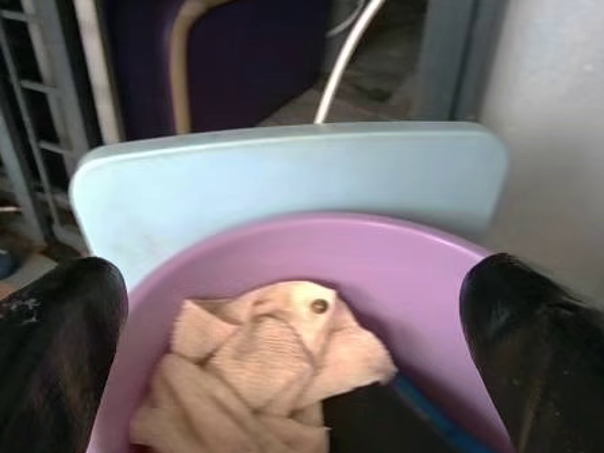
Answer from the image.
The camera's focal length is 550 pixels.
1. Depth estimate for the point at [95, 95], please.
119.7 cm
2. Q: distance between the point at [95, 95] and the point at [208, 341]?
94.9 cm
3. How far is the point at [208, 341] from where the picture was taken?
41.7 cm
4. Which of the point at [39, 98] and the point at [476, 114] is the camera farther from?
the point at [39, 98]
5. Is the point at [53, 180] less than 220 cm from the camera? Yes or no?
yes
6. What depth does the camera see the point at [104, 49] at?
115.6 cm
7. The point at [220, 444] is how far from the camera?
36.7 cm
